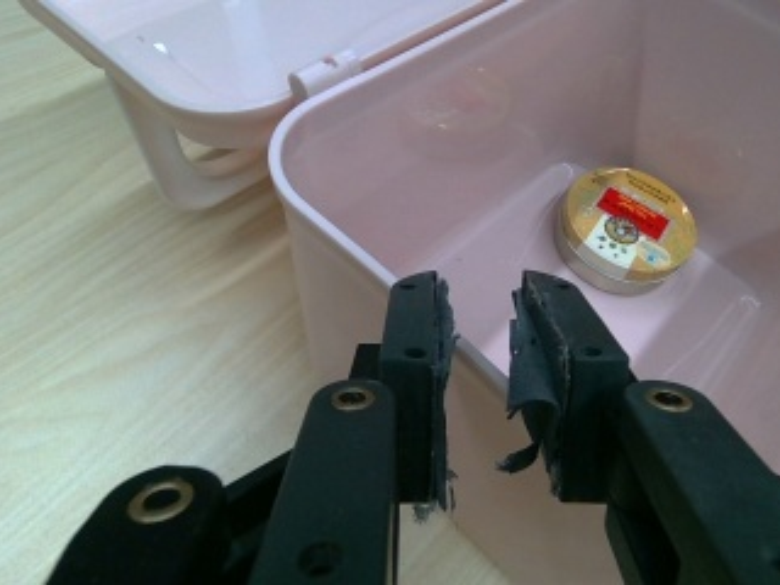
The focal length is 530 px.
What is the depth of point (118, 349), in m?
0.226
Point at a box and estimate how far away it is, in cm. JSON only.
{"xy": [732, 96], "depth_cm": 24.1}
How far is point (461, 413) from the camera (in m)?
0.119
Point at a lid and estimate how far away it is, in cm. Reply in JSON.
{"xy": [210, 54], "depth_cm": 20.2}
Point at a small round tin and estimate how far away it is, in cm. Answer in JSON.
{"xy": [627, 232], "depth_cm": 26.6}
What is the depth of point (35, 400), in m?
0.211
